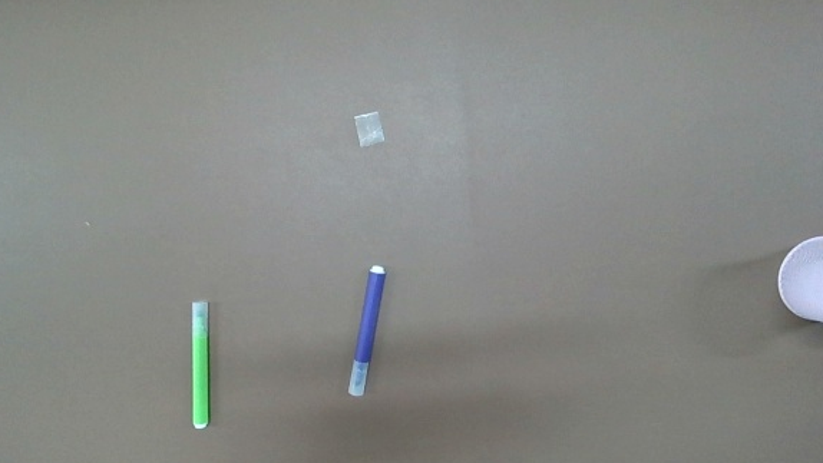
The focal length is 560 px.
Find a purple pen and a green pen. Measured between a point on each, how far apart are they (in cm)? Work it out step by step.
Purple pen: pixel (377, 274), depth ≈ 54.5 cm
Green pen: pixel (198, 307), depth ≈ 56.6 cm
Offset in the image plane ≈ 18.6 cm
Depth offset = 56.6 - 54.5 = 2.1 cm
Straight-line distance = √(offset in the image plane² + depth offset²) = √(18.6² + 2.1²) = 18.7 cm
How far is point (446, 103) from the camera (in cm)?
53.2
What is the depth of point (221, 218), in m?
0.56
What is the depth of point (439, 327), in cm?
55.4
